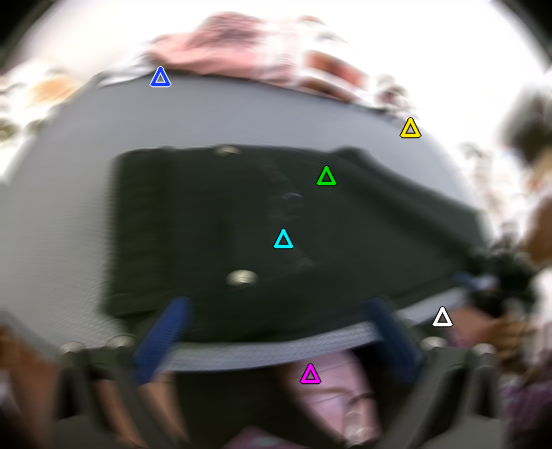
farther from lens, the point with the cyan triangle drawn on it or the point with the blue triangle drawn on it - The point with the blue triangle drawn on it
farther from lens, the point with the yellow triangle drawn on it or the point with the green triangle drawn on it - The point with the yellow triangle drawn on it
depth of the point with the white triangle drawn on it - 214 millimetres
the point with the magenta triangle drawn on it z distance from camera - 614 millimetres
